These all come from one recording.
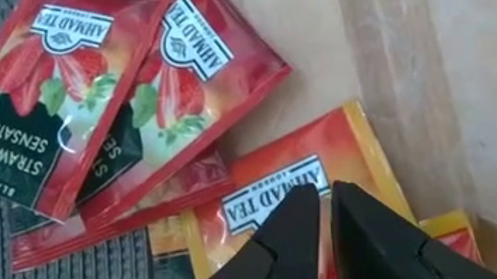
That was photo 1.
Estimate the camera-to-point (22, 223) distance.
6.1 inches

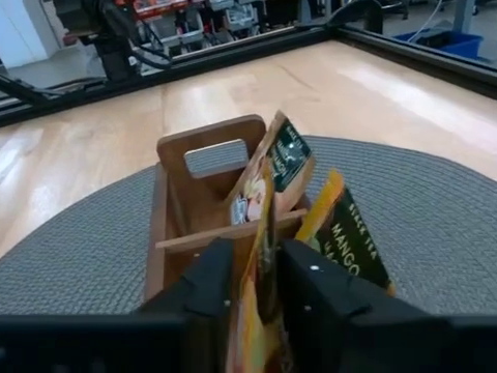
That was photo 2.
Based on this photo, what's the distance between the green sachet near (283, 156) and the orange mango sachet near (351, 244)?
2.5 inches

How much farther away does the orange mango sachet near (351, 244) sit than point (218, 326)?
2.2 inches

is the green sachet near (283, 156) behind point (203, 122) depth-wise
no

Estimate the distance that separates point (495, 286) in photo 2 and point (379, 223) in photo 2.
2.5 inches

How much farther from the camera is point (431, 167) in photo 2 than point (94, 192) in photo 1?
4.1 inches

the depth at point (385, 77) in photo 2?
15.9 inches

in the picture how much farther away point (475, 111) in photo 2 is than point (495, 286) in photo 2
5.5 inches

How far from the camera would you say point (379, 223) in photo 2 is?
8.3 inches

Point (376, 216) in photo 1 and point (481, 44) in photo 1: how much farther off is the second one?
1.5 inches

